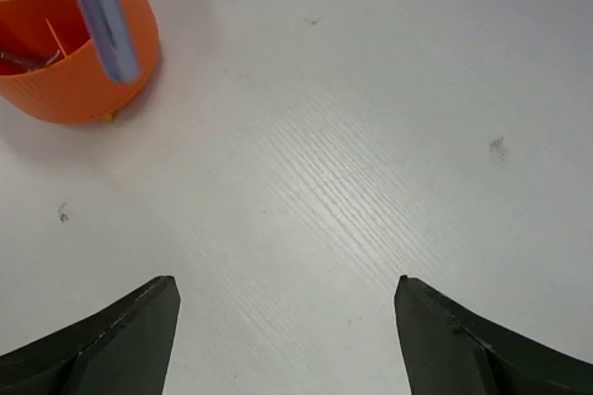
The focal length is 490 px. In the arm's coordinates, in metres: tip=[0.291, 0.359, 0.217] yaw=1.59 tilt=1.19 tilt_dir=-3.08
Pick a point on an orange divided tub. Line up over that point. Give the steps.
Orange divided tub: at (80, 79)
Spot straight below the gripper: (319, 345)
Gap right in the image ≈ -0.168 m
Gap up in the image ≈ 0.183 m
Image right, in the arm's axes = (cos(yaw), sin(yaw)) = (cos(1.59), sin(1.59)) = (-0.019, 1.000)
Image up, in the arm's axes = (-sin(yaw), cos(yaw)) = (-1.000, -0.019)
Move = gap right × image right + gap up × image up = -0.168 × (-0.019, 1.000) + 0.183 × (-1.000, -0.019) = (-0.180, -0.171) m
Goal = tip + move = (0.291, 0.359) + (-0.180, -0.171) = (0.111, 0.188) m
Distance to move = √((-0.180)² + (-0.171)²) = 0.248 m
Lined up to begin with (within 0.02 m)? 0.248 ≥ 0.02, so no
